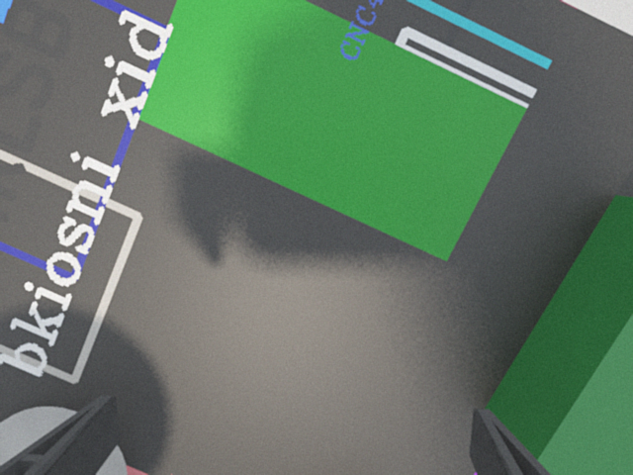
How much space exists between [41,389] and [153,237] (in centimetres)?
7.6

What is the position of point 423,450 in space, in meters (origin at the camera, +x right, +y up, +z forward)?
(0.042, -0.083, 0.178)

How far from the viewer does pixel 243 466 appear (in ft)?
0.595

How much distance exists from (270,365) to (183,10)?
12.9 centimetres

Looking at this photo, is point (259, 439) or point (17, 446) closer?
point (17, 446)

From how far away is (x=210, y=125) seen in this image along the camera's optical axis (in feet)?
0.522

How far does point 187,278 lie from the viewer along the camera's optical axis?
0.169 m

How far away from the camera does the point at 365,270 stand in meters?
0.167

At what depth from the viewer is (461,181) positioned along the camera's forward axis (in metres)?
0.160

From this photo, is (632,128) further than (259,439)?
No

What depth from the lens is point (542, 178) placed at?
15.9cm

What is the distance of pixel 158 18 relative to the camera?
0.504 feet

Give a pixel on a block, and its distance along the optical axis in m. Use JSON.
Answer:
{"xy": [580, 362], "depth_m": 0.138}

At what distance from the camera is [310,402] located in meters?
0.176

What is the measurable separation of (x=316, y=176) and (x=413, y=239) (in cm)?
4.1

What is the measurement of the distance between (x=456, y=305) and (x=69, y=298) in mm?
143

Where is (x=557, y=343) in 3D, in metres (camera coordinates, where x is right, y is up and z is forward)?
(0.080, -0.035, 0.152)

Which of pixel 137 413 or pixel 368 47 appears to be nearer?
pixel 368 47
